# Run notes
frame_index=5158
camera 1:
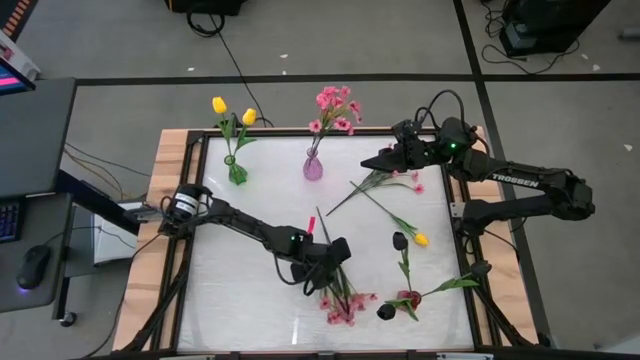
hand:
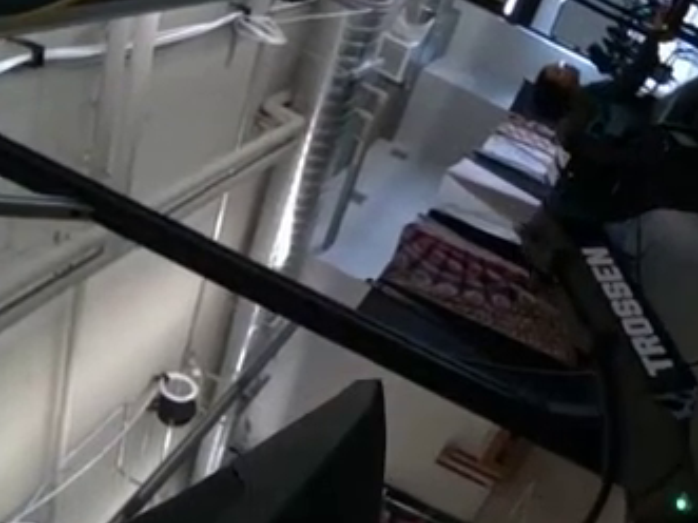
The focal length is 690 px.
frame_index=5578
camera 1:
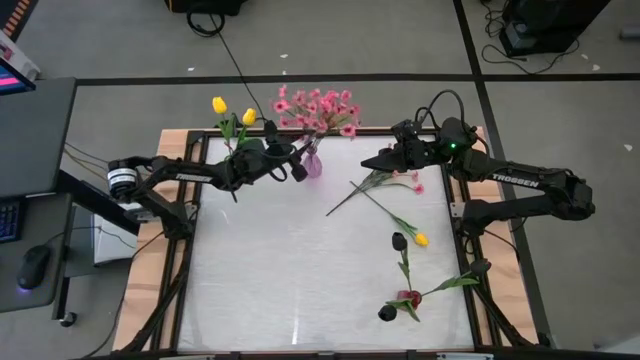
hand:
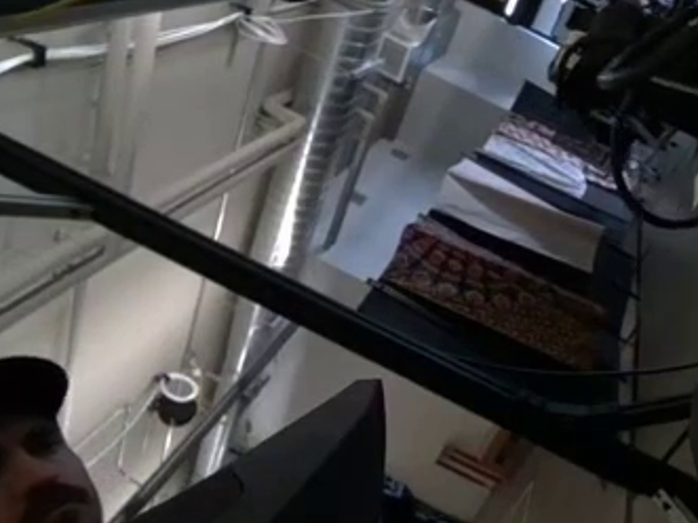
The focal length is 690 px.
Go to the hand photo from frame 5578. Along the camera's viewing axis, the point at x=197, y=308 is 5.3 m out.
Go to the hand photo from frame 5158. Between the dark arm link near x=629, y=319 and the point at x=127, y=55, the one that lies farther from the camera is the point at x=127, y=55.
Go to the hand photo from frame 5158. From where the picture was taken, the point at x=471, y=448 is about 5.5 m away.
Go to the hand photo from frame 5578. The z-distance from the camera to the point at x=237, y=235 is 5.3 m.
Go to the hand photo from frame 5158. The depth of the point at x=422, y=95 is 5.6 m.
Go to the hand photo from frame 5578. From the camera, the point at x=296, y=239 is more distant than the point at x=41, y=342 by 1.8 m.
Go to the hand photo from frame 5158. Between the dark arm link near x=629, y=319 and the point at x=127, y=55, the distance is 3.0 m.
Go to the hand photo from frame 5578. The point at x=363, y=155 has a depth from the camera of 5.8 m.
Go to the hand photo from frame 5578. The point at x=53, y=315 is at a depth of 3.8 m.
